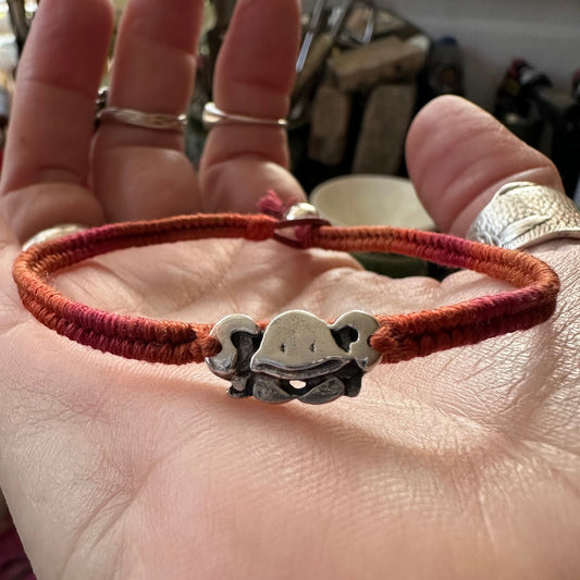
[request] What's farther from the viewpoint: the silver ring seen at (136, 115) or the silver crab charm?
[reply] the silver ring
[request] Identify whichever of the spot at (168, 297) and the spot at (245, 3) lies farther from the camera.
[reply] the spot at (245, 3)
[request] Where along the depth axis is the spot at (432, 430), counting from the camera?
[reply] 0.118 meters
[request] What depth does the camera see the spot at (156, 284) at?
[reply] 0.152 meters
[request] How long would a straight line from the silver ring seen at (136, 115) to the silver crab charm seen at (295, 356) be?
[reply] 0.077 meters
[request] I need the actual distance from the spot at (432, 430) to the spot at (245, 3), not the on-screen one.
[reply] 0.092 meters
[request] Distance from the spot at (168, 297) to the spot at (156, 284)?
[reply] 0.004 meters
